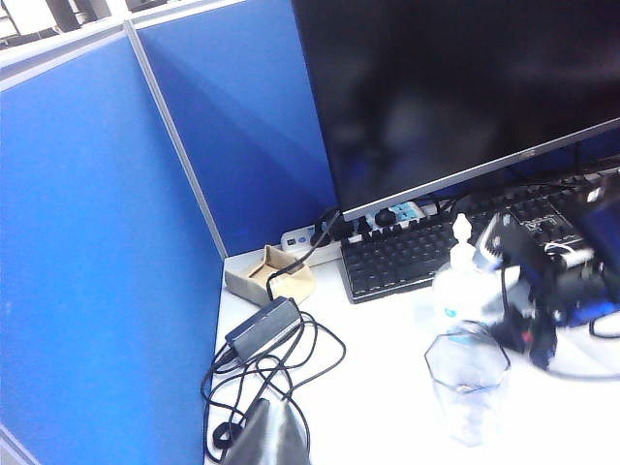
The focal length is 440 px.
**Question:** Of the two, the spot at pixel 108,404 and the spot at pixel 122,20, which one is farther back?
(a) the spot at pixel 122,20 (b) the spot at pixel 108,404
**Answer:** (a) the spot at pixel 122,20

**Question:** Of the two, the spot at pixel 217,144 and the spot at pixel 154,39, which one is farther back?
(a) the spot at pixel 217,144 (b) the spot at pixel 154,39
**Answer:** (a) the spot at pixel 217,144

**Question:** Of the two, the spot at pixel 264,411 and the spot at pixel 478,153, which one is farther back?
(a) the spot at pixel 478,153 (b) the spot at pixel 264,411
**Answer:** (a) the spot at pixel 478,153

